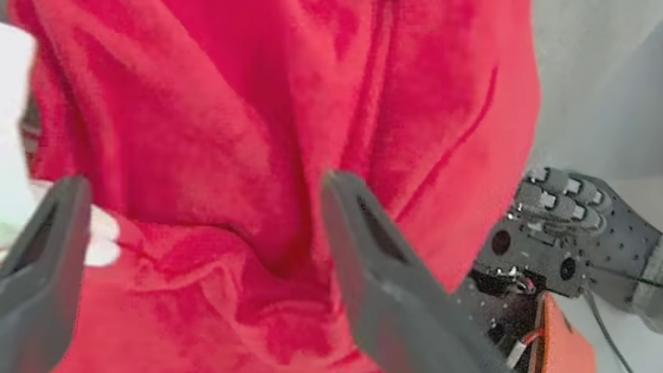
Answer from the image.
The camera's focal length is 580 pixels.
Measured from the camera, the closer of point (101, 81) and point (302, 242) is point (101, 81).
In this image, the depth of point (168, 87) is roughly fourteen centimetres.
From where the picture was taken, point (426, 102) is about seventeen centimetres away.
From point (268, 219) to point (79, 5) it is eight centimetres.
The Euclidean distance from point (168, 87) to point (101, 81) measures two centimetres.
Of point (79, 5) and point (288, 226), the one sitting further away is point (288, 226).
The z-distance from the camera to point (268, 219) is seventeen centimetres.
